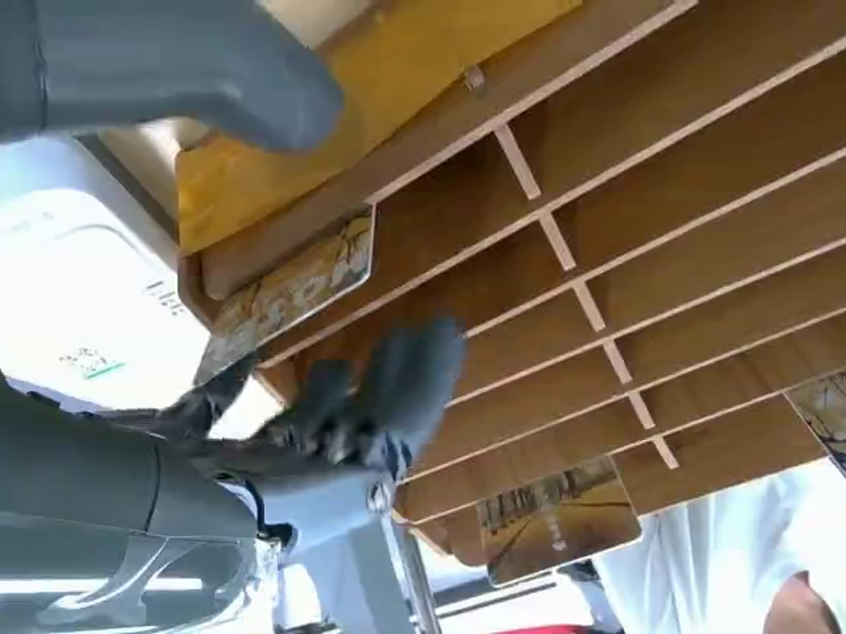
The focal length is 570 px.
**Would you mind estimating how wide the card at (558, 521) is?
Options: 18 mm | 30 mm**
30 mm

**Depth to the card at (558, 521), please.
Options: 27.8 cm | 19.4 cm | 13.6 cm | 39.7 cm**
19.4 cm

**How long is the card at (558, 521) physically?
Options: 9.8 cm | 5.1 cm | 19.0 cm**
5.1 cm

